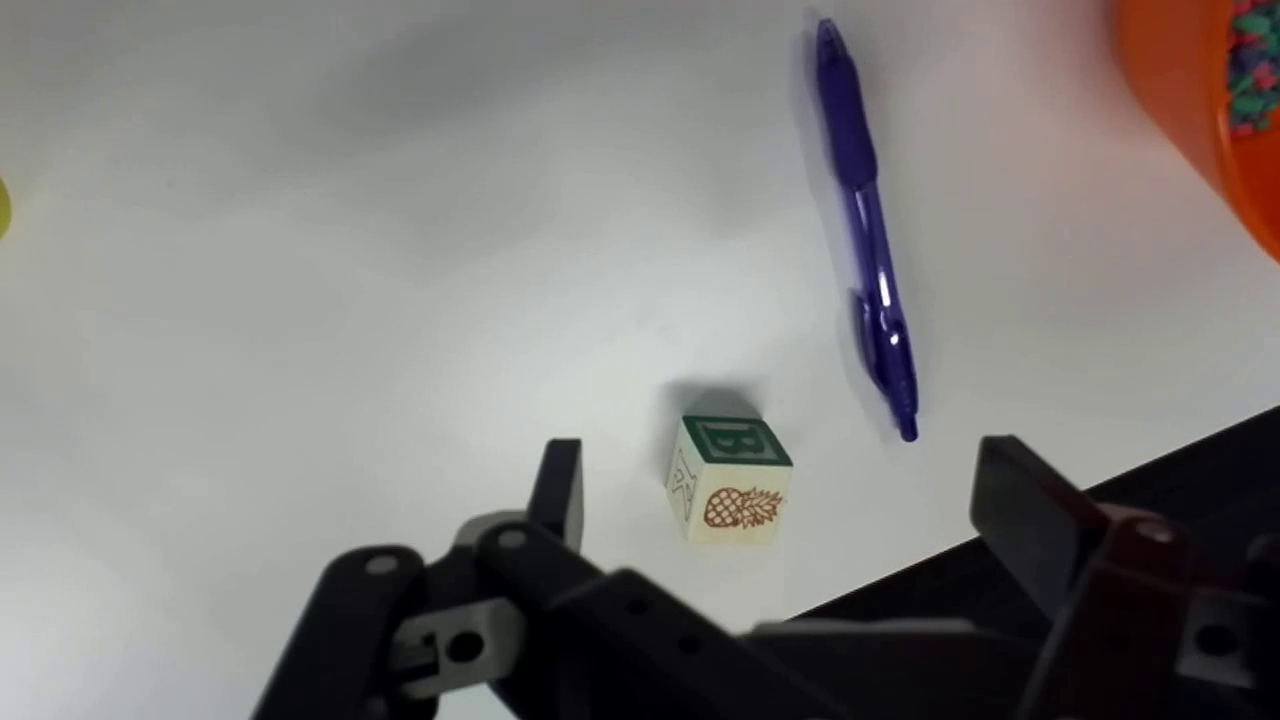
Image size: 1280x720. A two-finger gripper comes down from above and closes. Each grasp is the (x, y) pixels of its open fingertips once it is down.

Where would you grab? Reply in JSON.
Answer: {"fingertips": [[613, 481], [807, 485]]}

